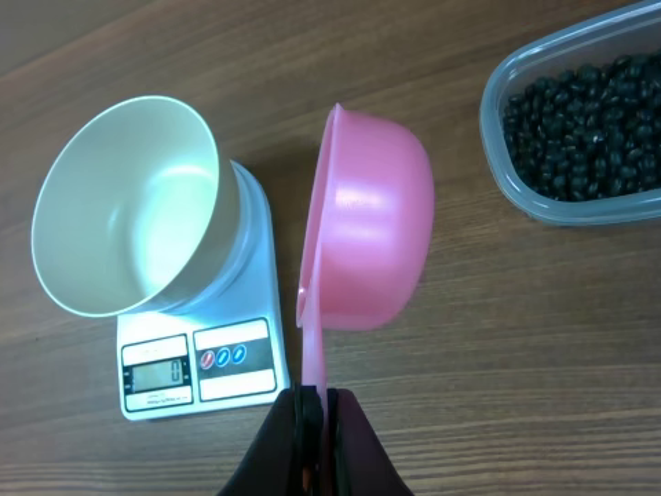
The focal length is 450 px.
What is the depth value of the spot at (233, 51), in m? ~0.459 m
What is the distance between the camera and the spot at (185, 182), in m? ~0.375 m
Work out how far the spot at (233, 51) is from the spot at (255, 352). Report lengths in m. ~0.311 m
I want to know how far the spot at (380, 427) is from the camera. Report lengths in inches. ~12.2 in
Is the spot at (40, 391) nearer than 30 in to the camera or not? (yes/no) yes
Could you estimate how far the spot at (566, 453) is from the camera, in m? ~0.271 m
